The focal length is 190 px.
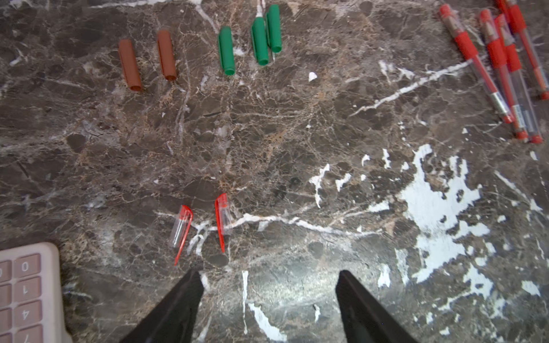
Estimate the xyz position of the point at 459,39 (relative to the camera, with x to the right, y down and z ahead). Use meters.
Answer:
(0.224, -0.143, 0.223)

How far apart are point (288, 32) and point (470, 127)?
0.23 meters

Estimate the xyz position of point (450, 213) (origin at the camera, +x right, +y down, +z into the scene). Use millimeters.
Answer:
(207, 45, 216)

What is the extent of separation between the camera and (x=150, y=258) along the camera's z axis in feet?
0.59

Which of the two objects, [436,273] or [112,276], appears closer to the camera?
[112,276]

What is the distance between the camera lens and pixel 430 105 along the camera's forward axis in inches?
8.70

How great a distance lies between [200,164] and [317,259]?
0.15 m

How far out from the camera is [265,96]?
0.20 meters

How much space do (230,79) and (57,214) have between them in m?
0.20

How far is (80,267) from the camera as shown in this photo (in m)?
0.17

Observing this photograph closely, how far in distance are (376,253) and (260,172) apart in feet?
0.48

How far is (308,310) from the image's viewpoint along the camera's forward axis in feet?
0.64

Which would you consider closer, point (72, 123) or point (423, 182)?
point (72, 123)

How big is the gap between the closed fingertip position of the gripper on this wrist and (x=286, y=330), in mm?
138

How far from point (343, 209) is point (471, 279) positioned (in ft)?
0.54

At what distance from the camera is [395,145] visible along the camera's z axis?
0.701 ft

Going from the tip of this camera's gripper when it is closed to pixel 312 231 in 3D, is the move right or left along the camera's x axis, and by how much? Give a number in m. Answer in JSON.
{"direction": "right", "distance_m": 0.047}

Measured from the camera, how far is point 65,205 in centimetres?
17.6

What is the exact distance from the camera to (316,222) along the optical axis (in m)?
0.20

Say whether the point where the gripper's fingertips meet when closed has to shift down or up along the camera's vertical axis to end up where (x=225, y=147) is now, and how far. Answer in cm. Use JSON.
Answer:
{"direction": "up", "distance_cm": 7.3}

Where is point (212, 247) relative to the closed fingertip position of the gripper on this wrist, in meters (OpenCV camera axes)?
(-0.052, 0.019, 0.093)

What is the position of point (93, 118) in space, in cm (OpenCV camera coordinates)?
(-16.5, -4.7, 18.2)

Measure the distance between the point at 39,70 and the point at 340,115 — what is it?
297 mm

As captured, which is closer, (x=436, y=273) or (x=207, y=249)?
(x=207, y=249)

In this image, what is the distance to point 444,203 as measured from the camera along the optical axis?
0.22 metres
